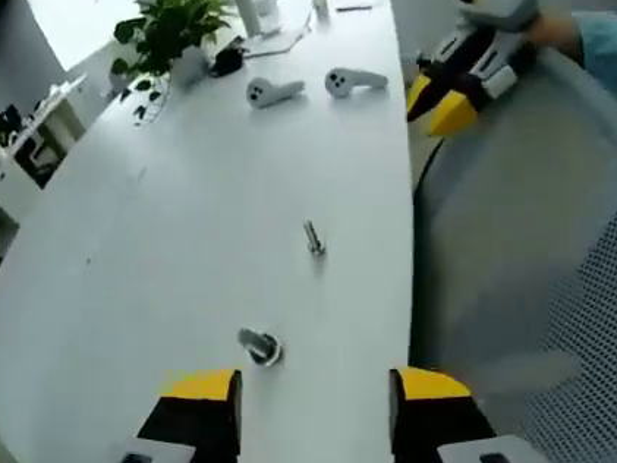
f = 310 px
1. Depth ordering question: the potted plant near <173, 24> in front of the thinner bolt near <314, 238> relative to the camera? Answer yes or no.
no
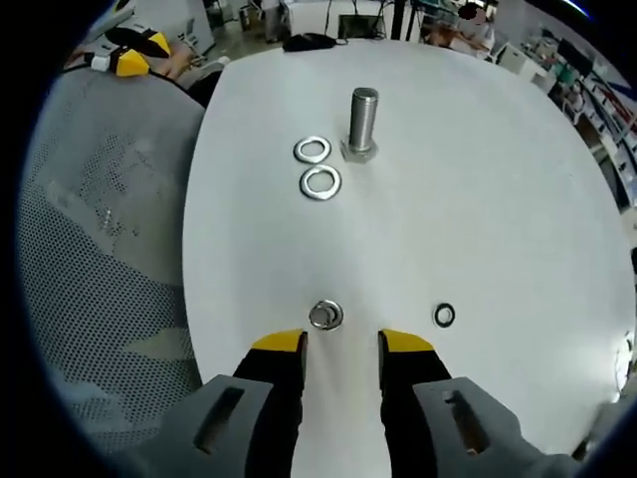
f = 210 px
2. Depth ordering question: the white desk near <498, 198> in front of the threaded stud near <363, 121> relative to the camera? Answer yes or no.
no
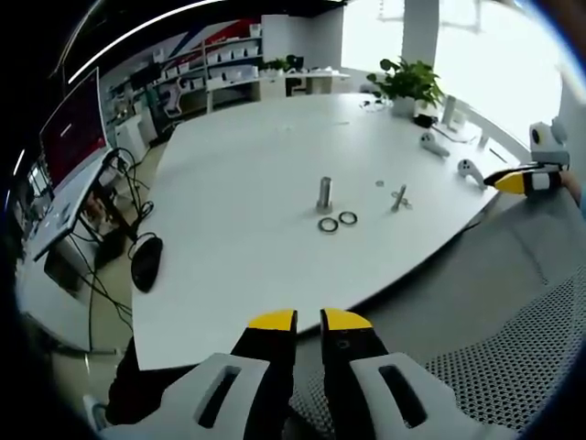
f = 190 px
3. Depth ordering question: the white table near <238, 184> in front of the point at <324, 283> relative to the camera? Answer yes or no.
no
